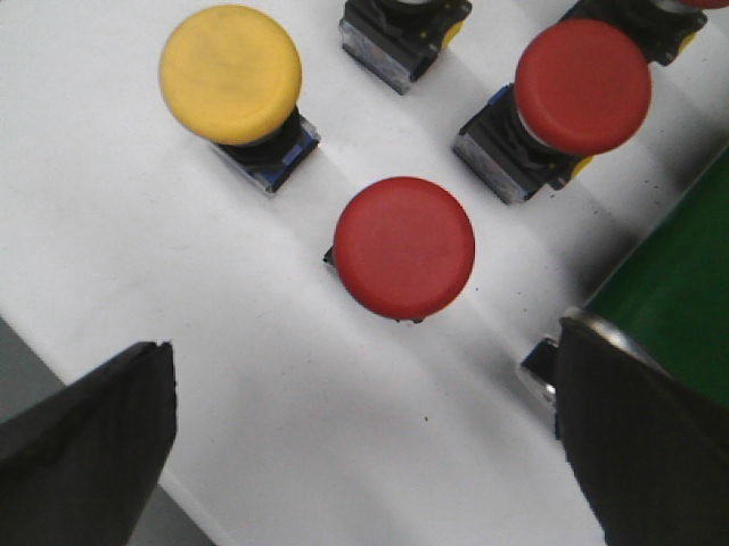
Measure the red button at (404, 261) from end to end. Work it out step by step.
Actual span ≈ 3.8 cm
Endpoints: (404, 178), (404, 319)
Span in pixels = 319 - 178 = 141 px
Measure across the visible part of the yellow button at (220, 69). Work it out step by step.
Actual span ≈ 3.7 cm
Endpoints: (166, 48), (297, 100)
Span in pixels = √((297 - 166)² + (100 - 48)²) = 141 px
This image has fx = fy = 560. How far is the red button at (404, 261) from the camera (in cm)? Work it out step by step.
Depth = focal length · actual span / span in pixels = 560 · 3.8 / 141 = 15.1 cm
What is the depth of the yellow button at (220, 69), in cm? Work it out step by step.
Depth = focal length · actual span / span in pixels = 560 · 3.7 / 141 = 14.7 cm
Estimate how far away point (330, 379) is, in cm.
21.7
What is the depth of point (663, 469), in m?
0.083
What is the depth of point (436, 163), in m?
0.228
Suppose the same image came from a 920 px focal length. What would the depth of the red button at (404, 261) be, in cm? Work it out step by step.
Depth = focal length · actual span / span in pixels = 920 · 3.8 / 141 = 24.8 cm
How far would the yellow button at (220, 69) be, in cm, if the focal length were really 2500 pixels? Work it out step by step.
Depth = focal length · actual span / span in pixels = 2500 · 3.7 / 141 = 65.6 cm
